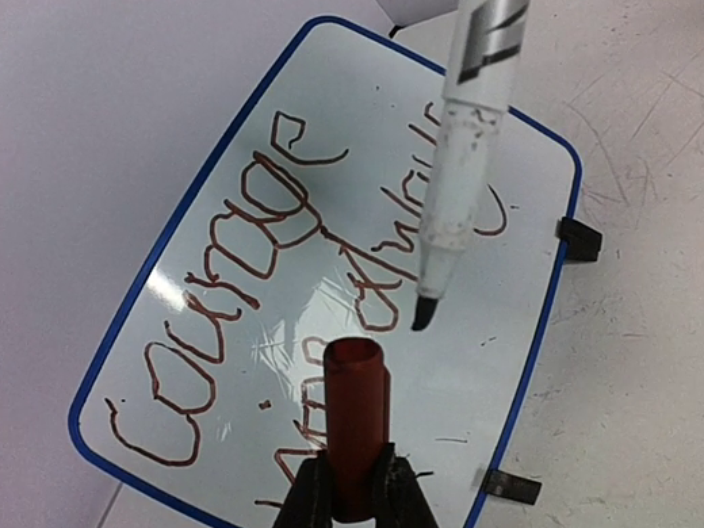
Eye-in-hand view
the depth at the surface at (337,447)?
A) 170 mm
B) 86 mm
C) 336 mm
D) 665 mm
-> B) 86 mm
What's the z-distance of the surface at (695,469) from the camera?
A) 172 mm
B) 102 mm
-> A) 172 mm
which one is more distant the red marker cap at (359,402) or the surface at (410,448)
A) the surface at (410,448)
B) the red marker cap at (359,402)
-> A) the surface at (410,448)
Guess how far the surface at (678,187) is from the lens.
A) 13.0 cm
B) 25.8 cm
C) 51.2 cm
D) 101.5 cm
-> B) 25.8 cm
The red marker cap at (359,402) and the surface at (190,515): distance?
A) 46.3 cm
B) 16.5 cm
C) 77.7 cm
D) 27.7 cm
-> B) 16.5 cm
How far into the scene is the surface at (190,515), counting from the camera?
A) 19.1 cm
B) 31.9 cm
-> A) 19.1 cm
